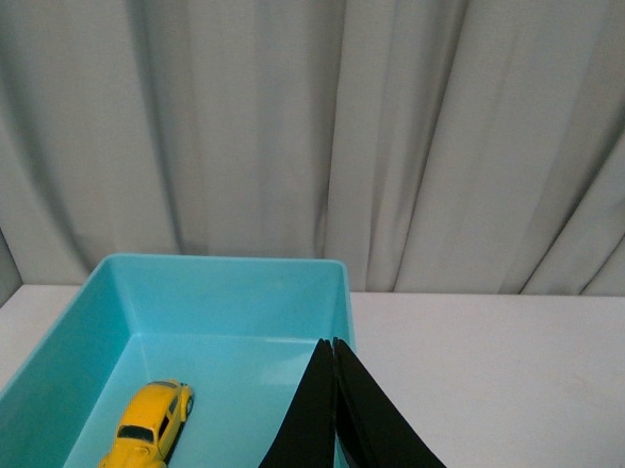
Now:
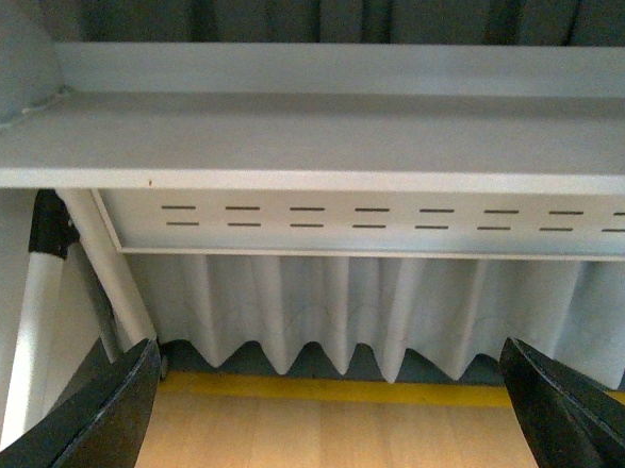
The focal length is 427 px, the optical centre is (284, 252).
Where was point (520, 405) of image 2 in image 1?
on the gripper
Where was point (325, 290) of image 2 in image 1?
hidden
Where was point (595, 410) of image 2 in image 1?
on the gripper
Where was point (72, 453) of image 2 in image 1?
on the gripper
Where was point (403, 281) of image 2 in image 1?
hidden
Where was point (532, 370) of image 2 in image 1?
on the gripper
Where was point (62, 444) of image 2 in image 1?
on the gripper
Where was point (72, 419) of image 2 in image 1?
on the gripper
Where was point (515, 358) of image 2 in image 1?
on the gripper
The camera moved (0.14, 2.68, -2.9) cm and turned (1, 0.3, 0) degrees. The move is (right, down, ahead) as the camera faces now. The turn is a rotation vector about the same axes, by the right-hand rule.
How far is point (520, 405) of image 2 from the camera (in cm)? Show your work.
Same point in image 1: it moves with the camera, so can't triangulate
Depth by eye ≈ 9.1 cm
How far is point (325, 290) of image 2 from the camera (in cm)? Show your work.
Same point in image 1: hidden, so can't triangulate
Depth by eye ≈ 73.9 cm
